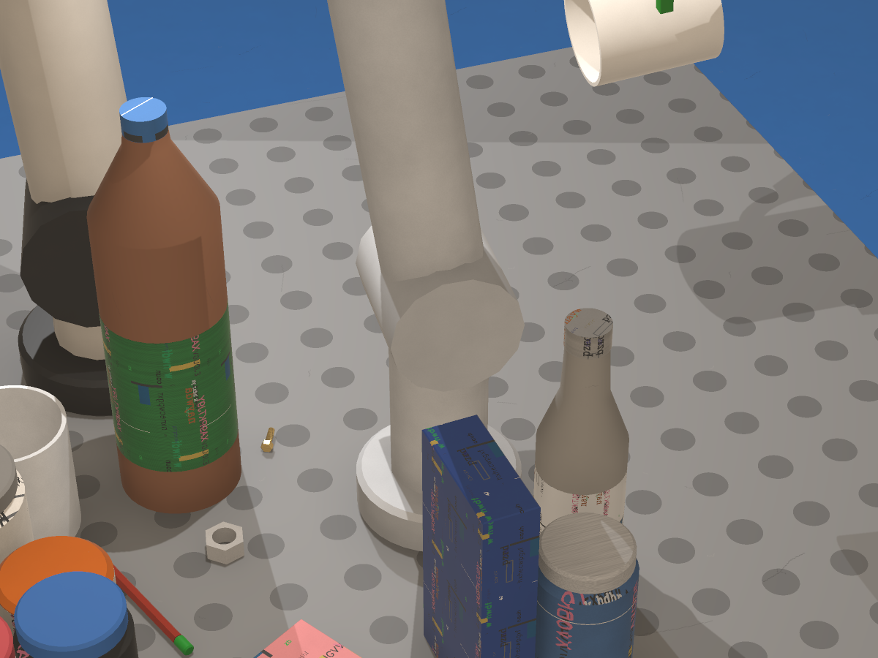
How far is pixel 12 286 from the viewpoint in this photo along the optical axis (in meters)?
1.670

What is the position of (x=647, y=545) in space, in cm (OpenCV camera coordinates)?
(14.6, 15.2, 142.7)

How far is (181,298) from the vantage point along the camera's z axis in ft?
4.400

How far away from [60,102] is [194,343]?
0.637 feet

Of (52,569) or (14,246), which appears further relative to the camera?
(14,246)

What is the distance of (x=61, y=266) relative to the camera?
57.50 inches

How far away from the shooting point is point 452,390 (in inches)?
53.57

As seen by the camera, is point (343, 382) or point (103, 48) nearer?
point (103, 48)

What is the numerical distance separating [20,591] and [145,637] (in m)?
0.141

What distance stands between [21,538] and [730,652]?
469 mm

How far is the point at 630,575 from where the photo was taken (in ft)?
4.067

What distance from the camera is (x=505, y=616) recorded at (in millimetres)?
1235

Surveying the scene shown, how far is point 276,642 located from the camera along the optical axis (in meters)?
1.314

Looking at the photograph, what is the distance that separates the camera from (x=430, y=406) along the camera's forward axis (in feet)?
4.487

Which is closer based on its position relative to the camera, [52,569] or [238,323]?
[52,569]

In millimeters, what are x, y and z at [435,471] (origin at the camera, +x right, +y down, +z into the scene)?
(-2, 87, 1242)

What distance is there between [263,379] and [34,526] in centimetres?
24.7

